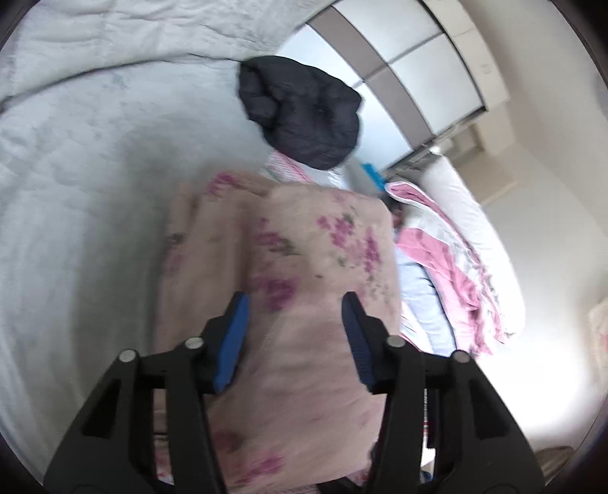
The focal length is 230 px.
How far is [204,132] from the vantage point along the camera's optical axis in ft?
1.252

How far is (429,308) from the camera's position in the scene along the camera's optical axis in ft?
2.425

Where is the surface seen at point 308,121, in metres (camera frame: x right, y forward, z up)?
(0.034, 0.568, 0.330)

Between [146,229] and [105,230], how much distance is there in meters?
0.051

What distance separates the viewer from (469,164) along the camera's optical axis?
247.6cm

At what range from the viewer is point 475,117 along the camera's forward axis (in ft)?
5.619

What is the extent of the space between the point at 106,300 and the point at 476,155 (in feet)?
12.520

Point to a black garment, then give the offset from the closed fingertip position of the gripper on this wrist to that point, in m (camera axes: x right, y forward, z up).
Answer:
[304,111], offset (0.021, 0.423, 0.389)

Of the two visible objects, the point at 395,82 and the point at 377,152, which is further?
the point at 377,152

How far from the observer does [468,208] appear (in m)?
0.617

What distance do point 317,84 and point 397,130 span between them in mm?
1810

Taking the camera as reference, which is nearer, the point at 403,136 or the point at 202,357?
the point at 202,357

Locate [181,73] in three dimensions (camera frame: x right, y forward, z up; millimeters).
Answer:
(-264, 382, 393)

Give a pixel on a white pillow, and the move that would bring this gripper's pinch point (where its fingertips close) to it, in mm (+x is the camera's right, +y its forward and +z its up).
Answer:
[482, 235], offset (642, 484, 61)

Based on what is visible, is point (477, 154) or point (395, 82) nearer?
point (395, 82)

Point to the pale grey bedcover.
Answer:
(76, 181)

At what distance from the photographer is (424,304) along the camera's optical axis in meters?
0.743

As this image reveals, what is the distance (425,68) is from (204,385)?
2545mm

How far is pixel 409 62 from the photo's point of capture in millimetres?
1480

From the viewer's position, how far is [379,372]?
6.6 centimetres
